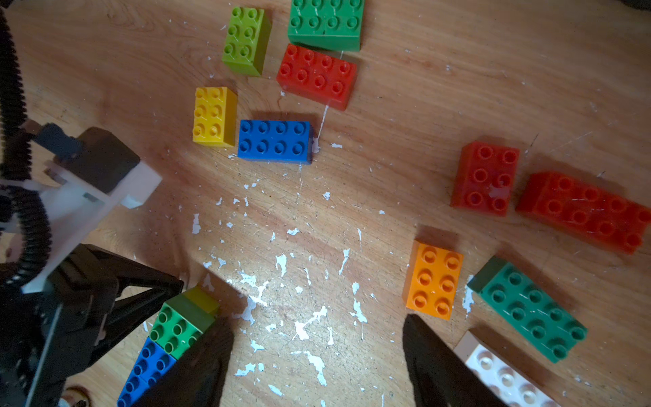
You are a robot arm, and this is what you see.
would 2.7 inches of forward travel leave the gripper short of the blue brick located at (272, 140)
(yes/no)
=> Yes.
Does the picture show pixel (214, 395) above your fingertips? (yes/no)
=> No.
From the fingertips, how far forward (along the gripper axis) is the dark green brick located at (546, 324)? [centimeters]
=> Approximately 4.4 centimeters.
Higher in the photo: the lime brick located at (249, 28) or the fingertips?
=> The lime brick located at (249, 28).
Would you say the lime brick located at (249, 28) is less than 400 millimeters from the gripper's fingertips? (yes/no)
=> Yes.
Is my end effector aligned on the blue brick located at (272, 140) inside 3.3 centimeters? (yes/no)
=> No.
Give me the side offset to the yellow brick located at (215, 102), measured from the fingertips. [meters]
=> 0.099 meters left.
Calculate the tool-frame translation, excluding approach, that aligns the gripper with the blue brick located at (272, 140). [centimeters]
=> 4.3 centimeters left, 4.1 centimeters up.
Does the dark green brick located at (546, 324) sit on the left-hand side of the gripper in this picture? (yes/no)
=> No.
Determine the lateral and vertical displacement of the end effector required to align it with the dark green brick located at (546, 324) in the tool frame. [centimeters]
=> 15.7 centimeters right, 5.5 centimeters down.
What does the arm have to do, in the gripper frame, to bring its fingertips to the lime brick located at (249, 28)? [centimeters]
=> 6.6 centimeters left, 12.5 centimeters up, 18.7 centimeters forward.
